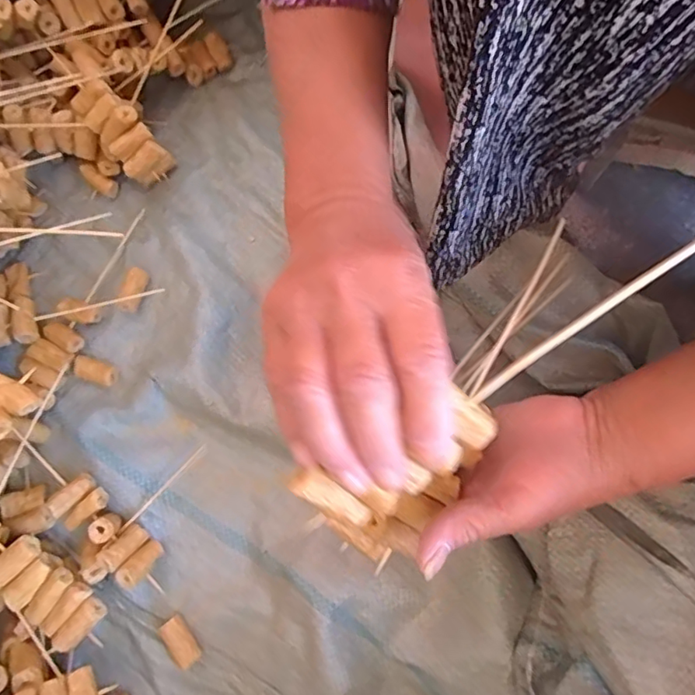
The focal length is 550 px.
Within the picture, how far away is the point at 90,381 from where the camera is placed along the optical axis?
507 mm

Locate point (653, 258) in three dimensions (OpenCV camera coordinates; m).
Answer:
(0.292, -0.085, 0.528)

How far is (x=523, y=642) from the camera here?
39.0 cm

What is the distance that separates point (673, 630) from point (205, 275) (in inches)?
17.23

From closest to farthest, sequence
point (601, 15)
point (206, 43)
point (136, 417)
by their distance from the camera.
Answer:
point (601, 15), point (136, 417), point (206, 43)

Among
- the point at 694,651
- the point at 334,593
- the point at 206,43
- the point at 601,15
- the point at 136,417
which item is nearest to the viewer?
the point at 601,15

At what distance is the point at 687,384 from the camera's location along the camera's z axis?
0.908 feet

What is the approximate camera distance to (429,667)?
16.09 inches

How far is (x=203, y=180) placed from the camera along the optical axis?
54.7 cm

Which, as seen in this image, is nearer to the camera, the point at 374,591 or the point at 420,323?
the point at 420,323

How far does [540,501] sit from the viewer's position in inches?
10.98

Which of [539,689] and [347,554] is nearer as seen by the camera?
[539,689]

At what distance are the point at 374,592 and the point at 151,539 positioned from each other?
7.40 inches

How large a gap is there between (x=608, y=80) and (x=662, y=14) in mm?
43

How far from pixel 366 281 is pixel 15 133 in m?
0.467

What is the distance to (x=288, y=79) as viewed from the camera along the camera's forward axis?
286 millimetres

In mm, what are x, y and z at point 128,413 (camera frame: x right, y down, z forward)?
(-193, 59, 488)

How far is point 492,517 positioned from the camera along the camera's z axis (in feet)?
0.912

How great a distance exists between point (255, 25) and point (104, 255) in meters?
0.295

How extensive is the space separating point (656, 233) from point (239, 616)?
1.684 ft

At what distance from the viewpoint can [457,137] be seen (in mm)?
260

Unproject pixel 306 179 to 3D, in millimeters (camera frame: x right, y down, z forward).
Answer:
(-21, -87, 287)

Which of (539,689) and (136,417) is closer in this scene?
(539,689)
